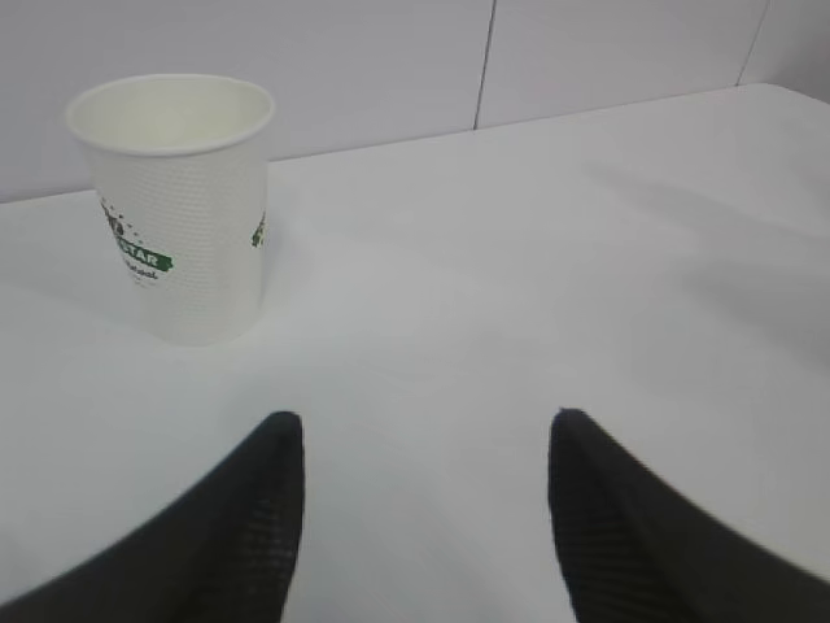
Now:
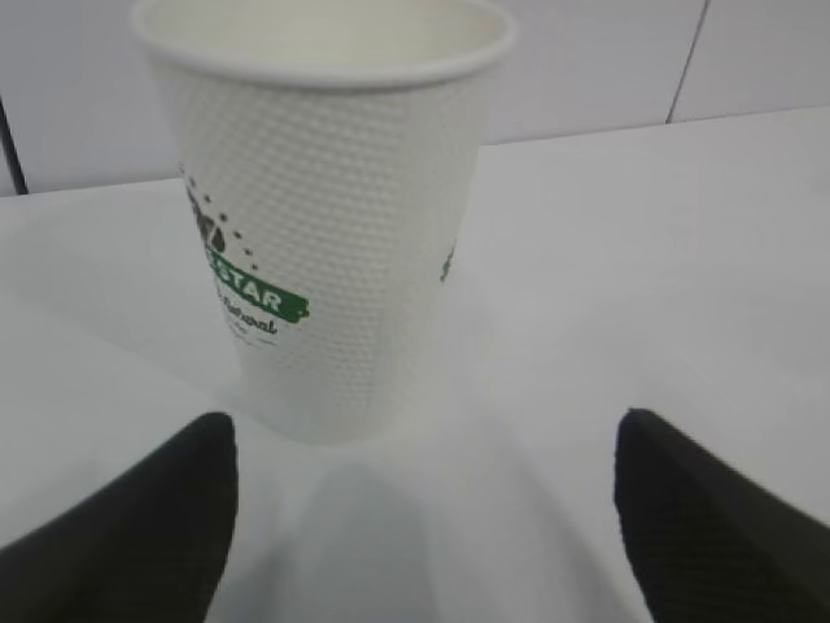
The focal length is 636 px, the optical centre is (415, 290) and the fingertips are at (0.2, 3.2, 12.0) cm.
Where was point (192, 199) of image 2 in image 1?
[104, 208]
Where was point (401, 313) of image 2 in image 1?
[227, 264]
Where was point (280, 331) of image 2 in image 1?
[159, 277]
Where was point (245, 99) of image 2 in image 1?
[125, 161]
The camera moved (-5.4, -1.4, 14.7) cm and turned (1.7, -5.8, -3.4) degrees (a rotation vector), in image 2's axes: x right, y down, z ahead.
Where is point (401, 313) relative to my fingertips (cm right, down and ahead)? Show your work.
Match in image 1: (227, 264)
Lens distortion: small
Corrected for the turn = (227, 264) rotated by (-1.7, 5.8, 3.4) degrees = (297, 274)
Disparity in x = 297 - 401 = -104 px
Pixels from centre = 297 - 415 = -118 px
Depth = (focal length * move right - pixels from centre * move ahead) / disparity = (636 * (-5.4) - (-118) * 14.7) / (-104) = (-3434.4 - (-1734.6)) / (-104) = -1699.8 / (-104) = 16.3 cm
Right of the camera = (x - centre x) * depth / focal length = (401 - 415) * 16.3 / 636 = -0.4 cm
Down from the camera = (y - centre y) * depth / focal length = (313 - 290) * 16.3 / 636 = 0.6 cm
From the fingertips = (right, down, depth) - fingertips = (-0.4, 0.6, 16.3) - (0.2, 3.2, 12.0) = (-0.6, -2.6, 4.3) cm
Between the fingers? no
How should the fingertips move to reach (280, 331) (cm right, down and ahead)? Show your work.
Match in image 1: (159, 277)
Lens distortion: small
Corrected for the turn = (159, 277) rotated by (-1.7, 5.8, 3.4) degrees = (232, 283)
Disparity in x = 232 - 280 = -48 px
Pixels from centre = 232 - 415 = -183 px
Depth = (focal length * move right - pixels from centre * move ahead) / disparity = (636 * (-5.4) - (-183) * 14.7) / (-48) = (-3434.4 - (-2690.1)) / (-48) = -744.3 / (-48) = 15.5 cm
Right of the camera = (x - centre x) * depth / focal length = (280 - 415) * 15.5 / 636 = -3.3 cm
Down from the camera = (y - centre y) * depth / focal length = (331 - 290) * 15.5 / 636 = 1.0 cm
From the fingertips = (right, down, depth) - fingertips = (-3.3, 1.0, 15.5) - (0.2, 3.2, 12.0) = (-3.5, -2.2, 3.5) cm
Between the fingers? no
